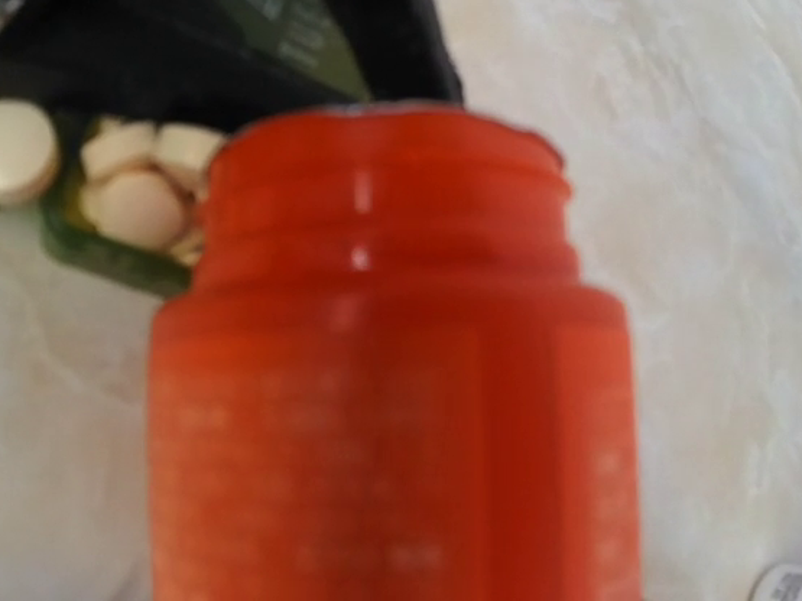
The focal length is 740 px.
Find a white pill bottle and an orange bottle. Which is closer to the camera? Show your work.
White pill bottle: at (789, 578), depth: about 16.2 cm
Orange bottle: at (390, 392), depth: about 5.7 cm
Compare the depths: 5.7 < 16.2
Closer to the camera: orange bottle
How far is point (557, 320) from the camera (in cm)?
6.2
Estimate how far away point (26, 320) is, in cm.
10.1
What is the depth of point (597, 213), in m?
0.167
